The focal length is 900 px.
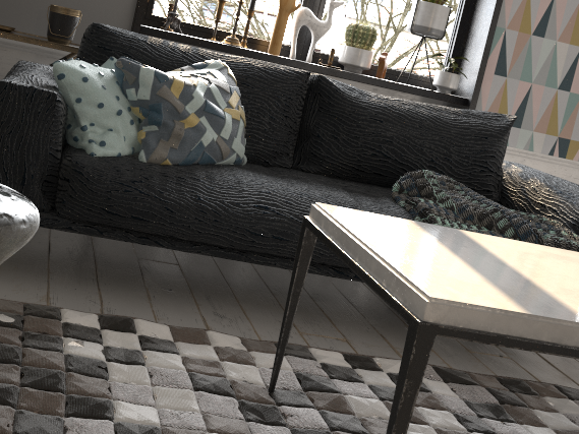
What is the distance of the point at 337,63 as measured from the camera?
4.71m

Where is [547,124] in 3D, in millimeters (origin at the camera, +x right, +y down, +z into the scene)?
(1374, -498, 4880)

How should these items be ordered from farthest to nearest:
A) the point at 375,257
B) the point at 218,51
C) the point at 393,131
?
the point at 218,51 > the point at 393,131 > the point at 375,257

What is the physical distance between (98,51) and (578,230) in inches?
71.2

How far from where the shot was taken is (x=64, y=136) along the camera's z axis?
2861 millimetres

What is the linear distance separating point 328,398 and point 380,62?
2.59m

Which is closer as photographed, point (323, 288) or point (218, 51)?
point (323, 288)

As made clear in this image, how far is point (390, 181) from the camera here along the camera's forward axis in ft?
11.5

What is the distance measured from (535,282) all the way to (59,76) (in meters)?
1.55

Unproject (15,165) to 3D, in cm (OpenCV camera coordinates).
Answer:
(-81, -15, 261)

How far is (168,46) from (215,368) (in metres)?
1.37

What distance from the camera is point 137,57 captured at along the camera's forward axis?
10.4 ft

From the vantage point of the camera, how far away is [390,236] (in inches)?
80.5

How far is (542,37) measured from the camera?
4748 millimetres

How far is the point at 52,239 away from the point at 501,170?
177 centimetres

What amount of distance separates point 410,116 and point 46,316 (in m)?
1.68

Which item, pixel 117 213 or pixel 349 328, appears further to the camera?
pixel 349 328

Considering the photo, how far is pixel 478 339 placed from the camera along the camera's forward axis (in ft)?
5.31

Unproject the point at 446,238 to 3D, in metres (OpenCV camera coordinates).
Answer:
(0.37, 0.05, 2.19)

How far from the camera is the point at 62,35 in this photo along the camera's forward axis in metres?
3.78

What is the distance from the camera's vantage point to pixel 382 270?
5.86 feet

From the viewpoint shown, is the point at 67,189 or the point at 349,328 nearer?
the point at 67,189

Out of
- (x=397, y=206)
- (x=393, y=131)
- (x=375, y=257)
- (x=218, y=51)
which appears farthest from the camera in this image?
(x=218, y=51)
